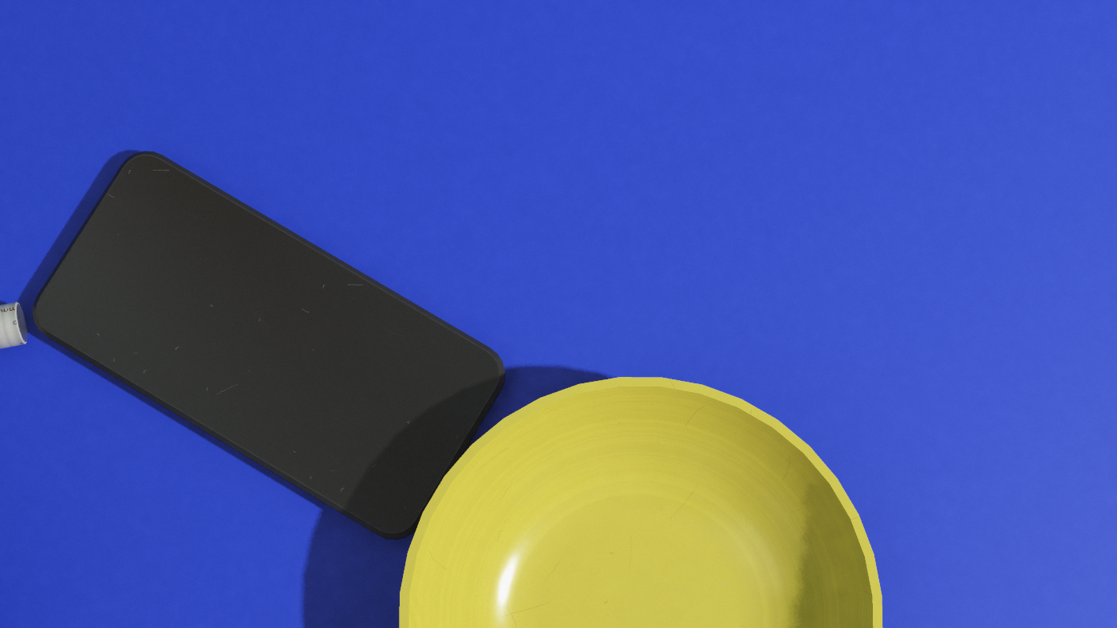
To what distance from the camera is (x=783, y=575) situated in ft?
2.472

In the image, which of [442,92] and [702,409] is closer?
[702,409]

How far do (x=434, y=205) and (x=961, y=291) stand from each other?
180 mm

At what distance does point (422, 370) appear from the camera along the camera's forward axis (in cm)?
76.6

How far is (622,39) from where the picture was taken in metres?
0.793

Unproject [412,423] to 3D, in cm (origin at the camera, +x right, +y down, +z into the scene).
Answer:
(-4.8, 3.6, 76.3)

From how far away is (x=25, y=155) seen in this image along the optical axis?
2.581 feet

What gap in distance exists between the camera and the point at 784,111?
78.9 cm

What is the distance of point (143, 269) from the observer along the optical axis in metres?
0.772

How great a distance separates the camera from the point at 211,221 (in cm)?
77.4

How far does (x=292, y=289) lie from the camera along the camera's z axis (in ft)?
2.527

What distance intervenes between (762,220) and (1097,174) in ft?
0.377

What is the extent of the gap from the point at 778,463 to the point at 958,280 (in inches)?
3.71

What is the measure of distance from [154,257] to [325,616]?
132mm

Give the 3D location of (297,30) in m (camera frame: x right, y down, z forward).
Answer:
(-0.089, -0.097, 0.794)
